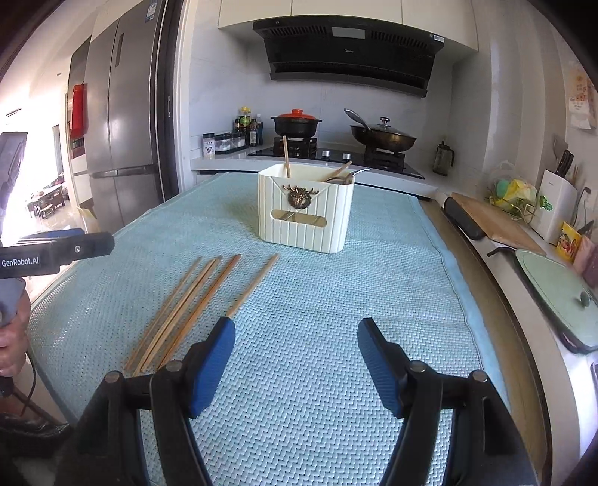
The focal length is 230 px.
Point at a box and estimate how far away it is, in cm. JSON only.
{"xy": [304, 211], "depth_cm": 36.9}
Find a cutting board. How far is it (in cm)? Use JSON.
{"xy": [490, 215], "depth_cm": 45.2}
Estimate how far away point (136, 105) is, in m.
0.720
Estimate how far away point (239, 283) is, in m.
0.322
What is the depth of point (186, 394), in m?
0.060
